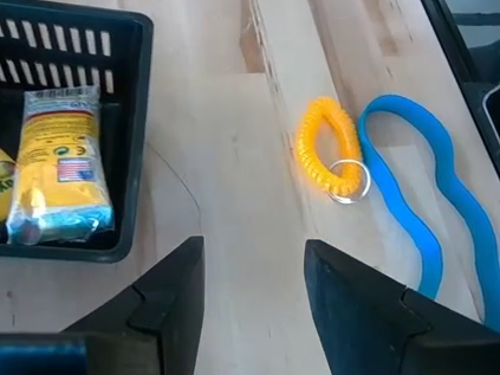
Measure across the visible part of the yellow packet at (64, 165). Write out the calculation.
Real span ≈ 3.0 cm
Edge pixels: (17, 169), (101, 162)
Apparent span = √((101 - 17)² + (169 - 162)²) = 84 px
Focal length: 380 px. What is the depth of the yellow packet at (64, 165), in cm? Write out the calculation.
Depth = focal length · real span / apparent span = 380 · 3.0 / 84 = 13.6 cm
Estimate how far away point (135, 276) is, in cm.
18.3
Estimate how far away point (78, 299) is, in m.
0.175
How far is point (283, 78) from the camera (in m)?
0.241
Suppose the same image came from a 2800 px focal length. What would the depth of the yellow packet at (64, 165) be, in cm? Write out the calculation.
Depth = focal length · real span / apparent span = 2800 · 3.0 / 84 = 100.0 cm
